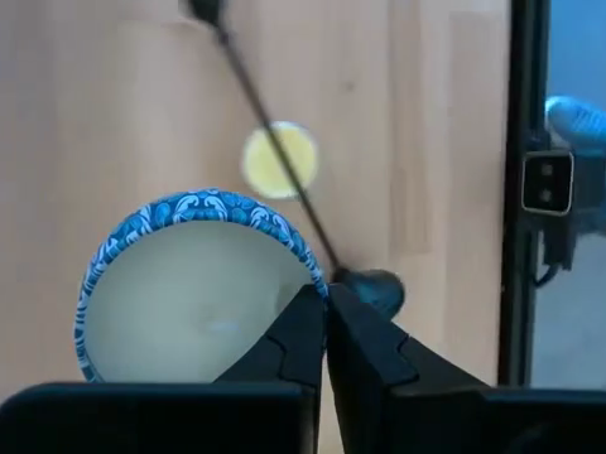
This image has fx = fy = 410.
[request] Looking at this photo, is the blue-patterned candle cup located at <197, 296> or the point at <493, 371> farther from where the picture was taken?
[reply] point at <493, 371>
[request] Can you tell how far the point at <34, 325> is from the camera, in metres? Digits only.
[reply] 0.286
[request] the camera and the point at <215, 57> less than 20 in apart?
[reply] Yes.
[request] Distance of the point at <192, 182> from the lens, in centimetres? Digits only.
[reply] 29.2
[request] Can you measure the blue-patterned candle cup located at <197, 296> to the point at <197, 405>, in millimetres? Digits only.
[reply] 69
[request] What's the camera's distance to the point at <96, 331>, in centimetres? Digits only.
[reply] 9.7
